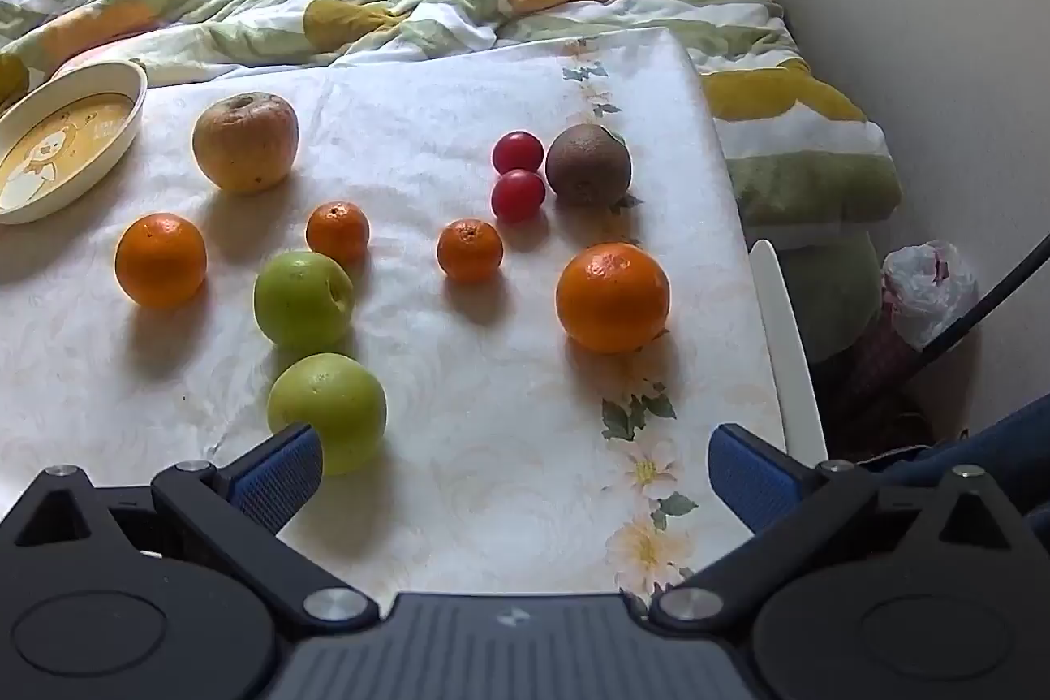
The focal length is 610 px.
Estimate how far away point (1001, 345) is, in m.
0.559
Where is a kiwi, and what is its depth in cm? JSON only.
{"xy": [586, 166], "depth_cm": 33.9}
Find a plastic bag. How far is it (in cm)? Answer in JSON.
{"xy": [929, 287], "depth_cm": 64.0}
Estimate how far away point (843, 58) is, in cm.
90.7
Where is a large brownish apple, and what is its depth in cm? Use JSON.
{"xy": [248, 136], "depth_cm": 33.1}
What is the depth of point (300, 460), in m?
0.115
